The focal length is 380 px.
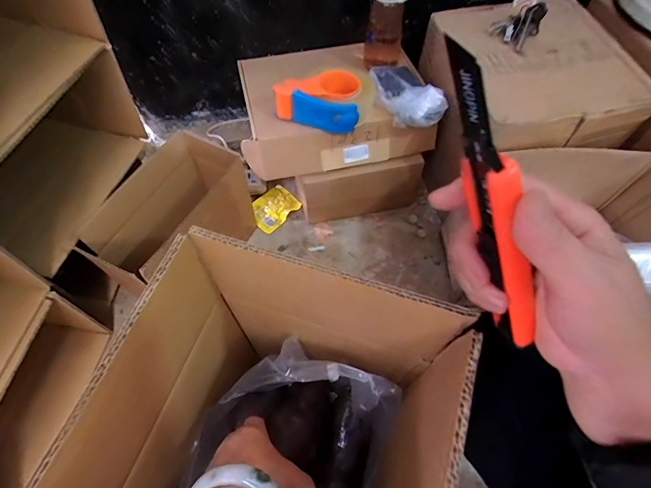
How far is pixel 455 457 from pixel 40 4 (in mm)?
719

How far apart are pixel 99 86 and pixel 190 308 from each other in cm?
52.5

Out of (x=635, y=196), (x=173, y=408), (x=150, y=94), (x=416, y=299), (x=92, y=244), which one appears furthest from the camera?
(x=150, y=94)

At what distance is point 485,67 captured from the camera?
25.97 inches

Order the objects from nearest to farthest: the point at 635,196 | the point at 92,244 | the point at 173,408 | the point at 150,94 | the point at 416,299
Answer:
the point at 416,299
the point at 173,408
the point at 92,244
the point at 635,196
the point at 150,94

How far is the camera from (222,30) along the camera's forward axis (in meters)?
0.771

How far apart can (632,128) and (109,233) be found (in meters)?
0.907

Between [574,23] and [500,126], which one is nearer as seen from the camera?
[500,126]

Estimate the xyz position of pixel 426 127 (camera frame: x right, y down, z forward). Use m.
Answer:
(0.189, -0.219, 0.714)

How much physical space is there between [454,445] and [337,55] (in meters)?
0.794

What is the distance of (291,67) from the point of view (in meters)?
0.764

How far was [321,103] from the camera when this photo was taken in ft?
2.205

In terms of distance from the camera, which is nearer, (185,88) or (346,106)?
(346,106)

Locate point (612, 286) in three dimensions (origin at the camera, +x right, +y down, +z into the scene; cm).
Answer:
(13.3, 2.0, 17.6)

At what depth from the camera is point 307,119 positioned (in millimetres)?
709

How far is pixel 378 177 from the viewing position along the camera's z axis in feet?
2.490

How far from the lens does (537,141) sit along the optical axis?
65.5cm

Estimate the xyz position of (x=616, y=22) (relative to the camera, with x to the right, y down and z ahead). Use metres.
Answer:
(0.541, -0.412, 0.712)

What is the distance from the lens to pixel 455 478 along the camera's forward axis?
0.188 meters

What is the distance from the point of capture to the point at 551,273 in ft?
0.581

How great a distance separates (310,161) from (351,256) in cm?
22.5

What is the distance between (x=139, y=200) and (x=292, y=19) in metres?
0.486

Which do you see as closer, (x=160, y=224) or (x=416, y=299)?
(x=416, y=299)
